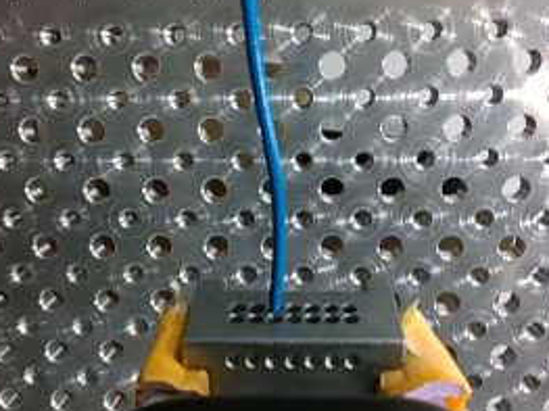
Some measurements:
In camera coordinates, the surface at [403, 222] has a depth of 212 mm.
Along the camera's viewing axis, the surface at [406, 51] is 200 mm out.
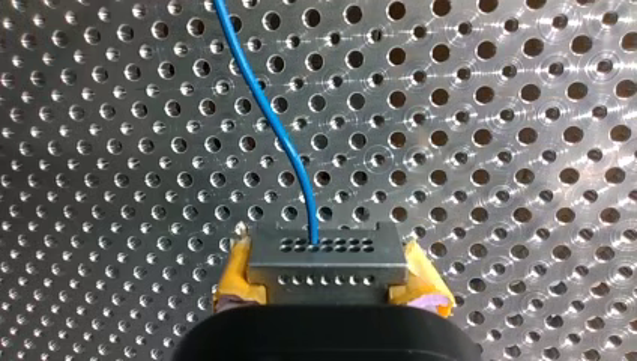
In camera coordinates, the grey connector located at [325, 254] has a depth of 130 mm.
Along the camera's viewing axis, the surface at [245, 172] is 250 mm out.
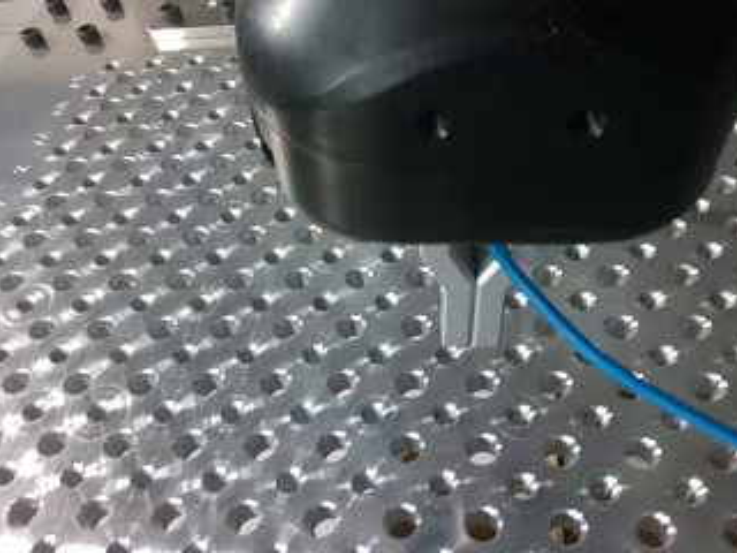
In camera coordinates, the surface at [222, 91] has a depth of 310 mm.
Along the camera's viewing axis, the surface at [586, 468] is 174 mm out.
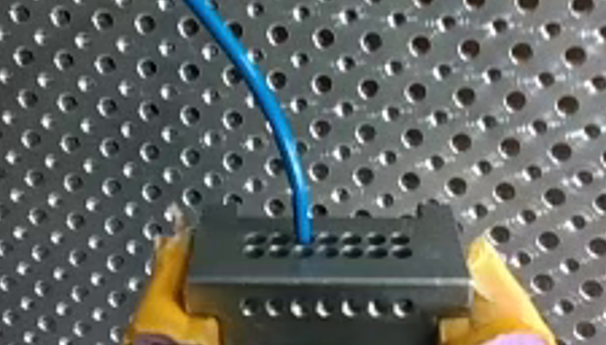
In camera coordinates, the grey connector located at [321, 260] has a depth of 129 mm.
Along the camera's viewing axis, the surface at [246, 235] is 135 mm out.
